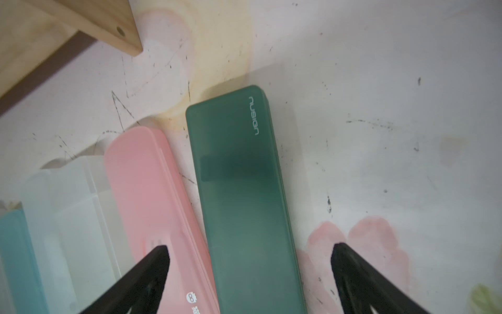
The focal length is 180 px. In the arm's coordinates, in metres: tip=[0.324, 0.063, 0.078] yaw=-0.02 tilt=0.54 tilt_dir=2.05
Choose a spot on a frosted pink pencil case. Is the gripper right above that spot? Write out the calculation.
Frosted pink pencil case: pixel (155, 212)
Where the gripper would land: (264, 223)
Error right in the picture: about -0.115 m
Error up in the picture: about -0.004 m
Picture right, in the arm's axes = (cos(yaw), sin(yaw)) = (cos(-0.02), sin(-0.02)) = (1.000, -0.020)
Picture up, in the arm's axes = (-sin(yaw), cos(yaw)) = (0.020, 1.000)
Move = error right * picture right + error up * picture up = -0.115 * (1.000, -0.020) + (-0.004) * (0.020, 1.000) = (-0.115, -0.002) m
Goal = tip + move = (0.324, 0.063) + (-0.115, -0.002) = (0.209, 0.061) m
Length of the move = sqrt((-0.115)^2 + (-0.002)^2) = 0.115 m
Lined up (within 0.02 m)? 0.115 >= 0.02, so no
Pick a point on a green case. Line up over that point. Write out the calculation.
Green case: pixel (230, 131)
Where the gripper would land: (264, 223)
Error right in the picture: about -0.027 m
Error up in the picture: about 0.067 m
Picture right, in the arm's axes = (cos(yaw), sin(yaw)) = (cos(-0.02), sin(-0.02)) = (1.000, -0.020)
Picture up, in the arm's axes = (-sin(yaw), cos(yaw)) = (0.020, 1.000)
Move = error right * picture right + error up * picture up = -0.027 * (1.000, -0.020) + 0.067 * (0.020, 1.000) = (-0.026, 0.068) m
Goal = tip + move = (0.324, 0.063) + (-0.026, 0.068) = (0.298, 0.131) m
Length of the move = sqrt((-0.026)^2 + 0.068^2) = 0.073 m
Lined up already (within 0.02 m)? 0.073 >= 0.02, so no
